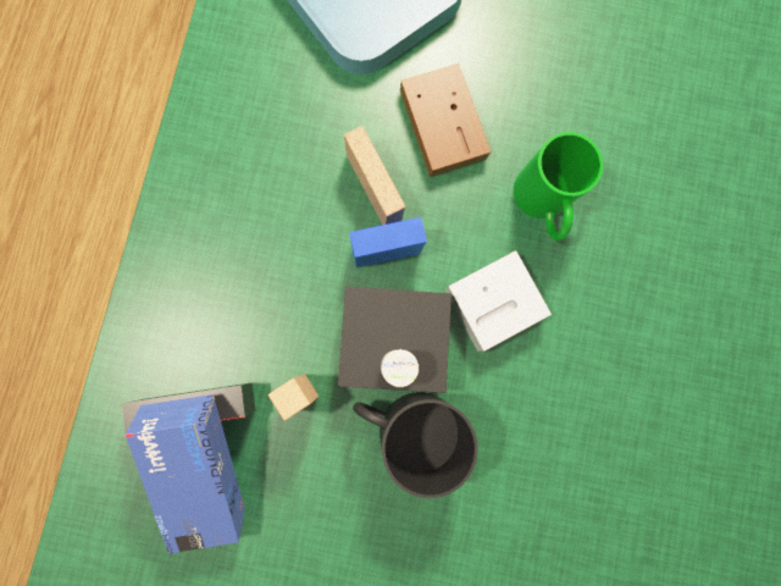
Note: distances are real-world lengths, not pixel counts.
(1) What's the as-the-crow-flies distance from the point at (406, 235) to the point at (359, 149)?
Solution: 4.3 inches
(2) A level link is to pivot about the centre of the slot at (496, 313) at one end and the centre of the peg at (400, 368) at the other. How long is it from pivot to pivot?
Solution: 4.9 inches
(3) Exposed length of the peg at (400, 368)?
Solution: 2.1 inches
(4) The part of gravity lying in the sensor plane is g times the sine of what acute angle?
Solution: 7 deg
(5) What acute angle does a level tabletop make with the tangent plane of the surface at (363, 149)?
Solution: 0 deg
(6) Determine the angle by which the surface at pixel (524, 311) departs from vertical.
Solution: 89 deg
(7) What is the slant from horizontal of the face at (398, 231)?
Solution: 0 deg
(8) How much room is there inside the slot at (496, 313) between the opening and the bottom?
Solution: 0.4 inches
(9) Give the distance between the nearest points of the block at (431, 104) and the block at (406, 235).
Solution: 2.7 inches
